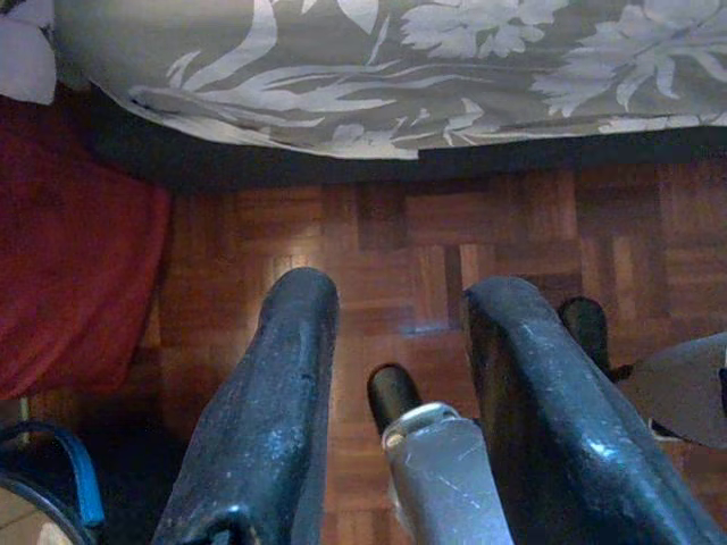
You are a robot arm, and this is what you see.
camera-to-wooden floor at (500, 216) distance - 683 millimeters
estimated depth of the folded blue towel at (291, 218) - not found
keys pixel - no keys visible
